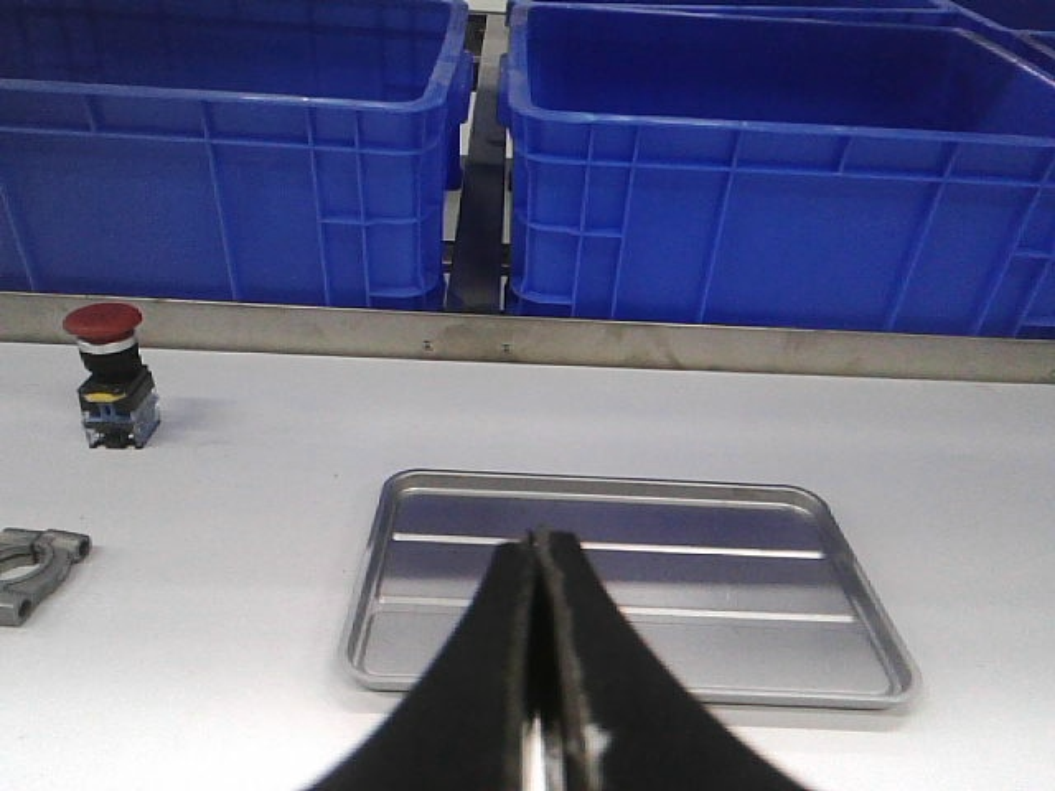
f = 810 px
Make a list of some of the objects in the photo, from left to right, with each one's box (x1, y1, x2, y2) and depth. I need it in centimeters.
1. blue plastic bin: [0, 0, 471, 308], 51.2 cm
2. gray metal wrench: [0, 527, 91, 626], 37.0 cm
3. black and red cylinder: [63, 302, 160, 448], 44.7 cm
4. silver metal tray: [348, 471, 915, 709], 38.2 cm
5. blue plastic bin: [503, 5, 1055, 336], 51.7 cm

